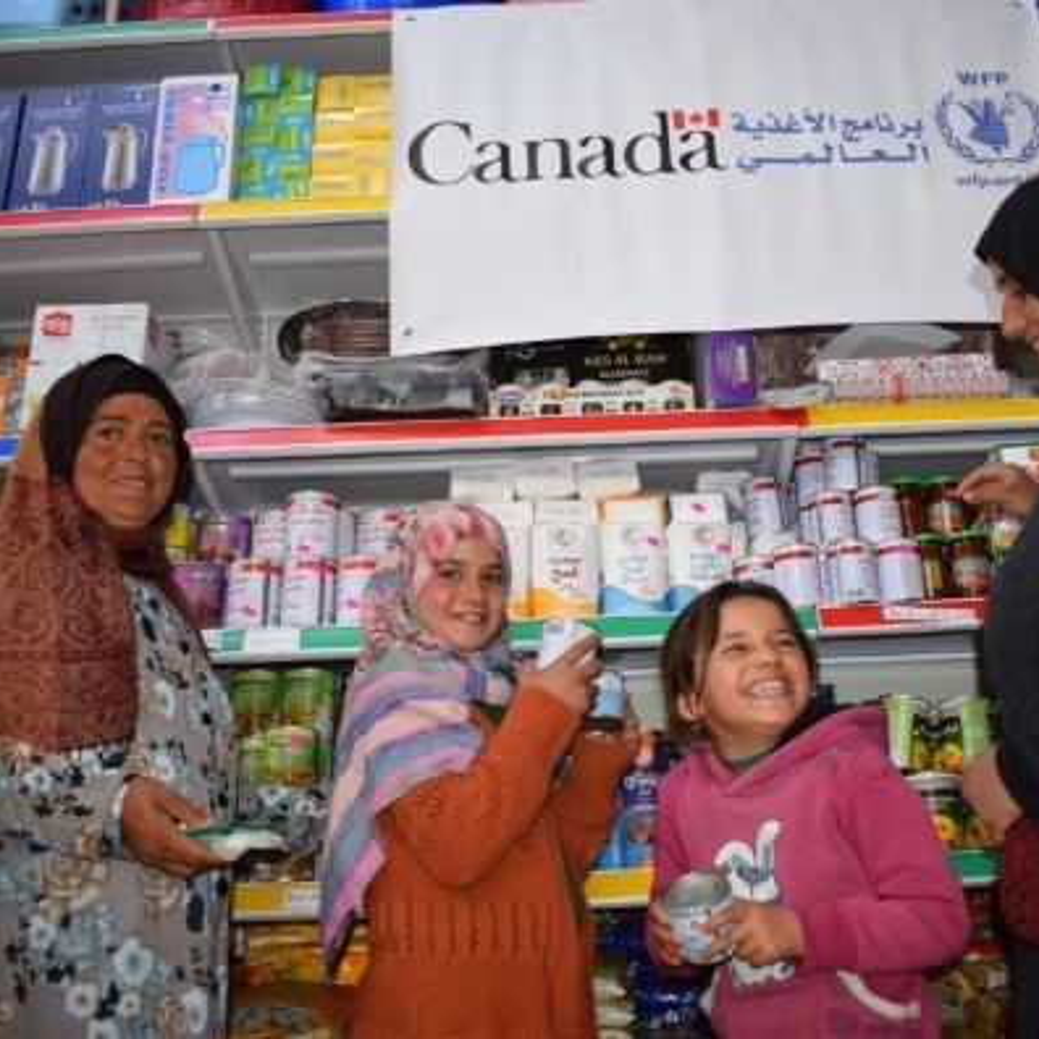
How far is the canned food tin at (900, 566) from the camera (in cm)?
263.7
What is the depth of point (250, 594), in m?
2.650
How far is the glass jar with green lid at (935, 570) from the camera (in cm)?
268.4
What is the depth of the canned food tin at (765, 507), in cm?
281.6
